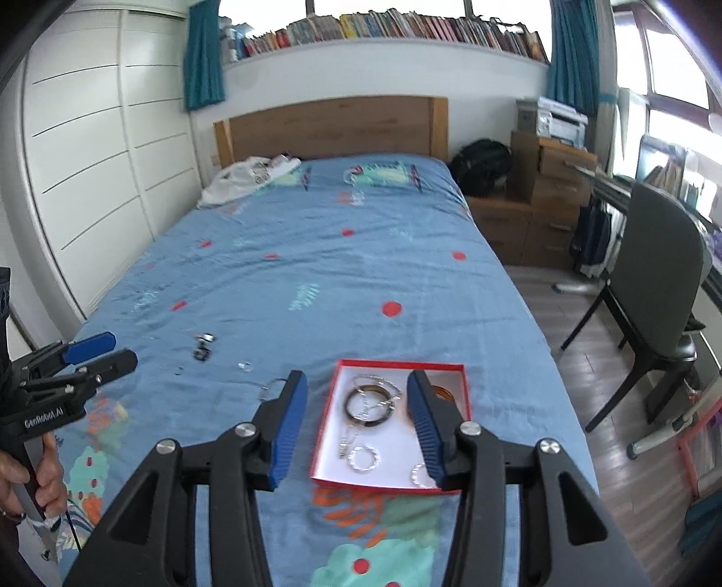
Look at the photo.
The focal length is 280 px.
Is a wooden headboard in the frame? Answer yes or no.
yes

What is the distance between the camera and the red box, in centimeters?
40.7 cm

Is the blue bedspread located at [316, 271] in front of point [371, 138], as seen from the camera? Answer yes or no.
yes

the camera and point [231, 516] more than 3 cm apart? Answer yes or no.
yes

Would you say point [508, 141] is behind point [556, 324], depth-wise, from the camera's view? Answer yes or no.
yes

